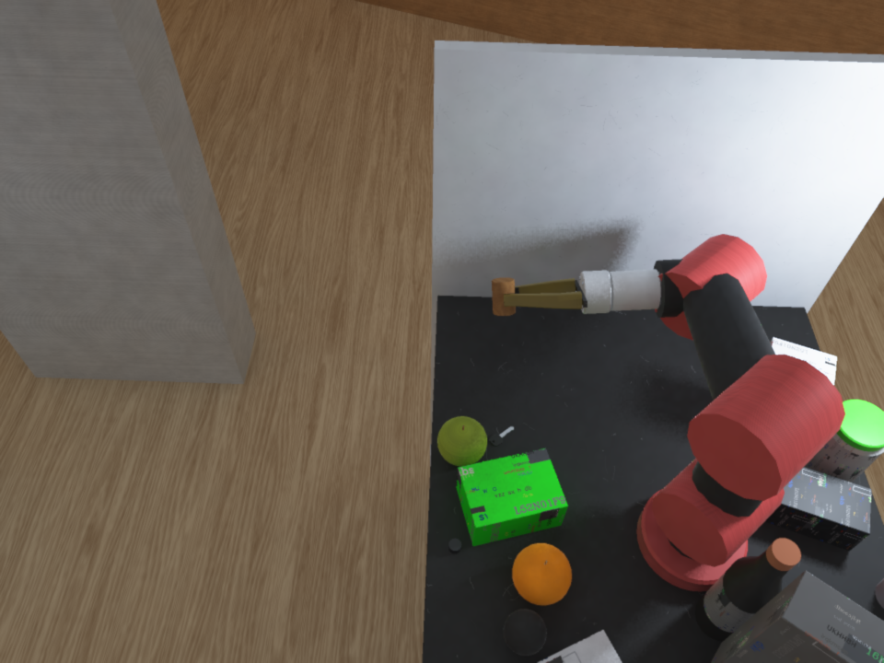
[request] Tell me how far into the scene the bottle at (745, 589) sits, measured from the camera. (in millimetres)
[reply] 830 mm.
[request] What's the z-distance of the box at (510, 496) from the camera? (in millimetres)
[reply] It's about 989 mm away.
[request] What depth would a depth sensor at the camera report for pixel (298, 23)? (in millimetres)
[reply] Estimated at 3290 mm.
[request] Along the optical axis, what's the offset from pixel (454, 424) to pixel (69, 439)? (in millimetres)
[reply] It's 909 mm deeper.
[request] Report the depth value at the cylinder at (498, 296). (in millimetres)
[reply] 1055 mm or so.
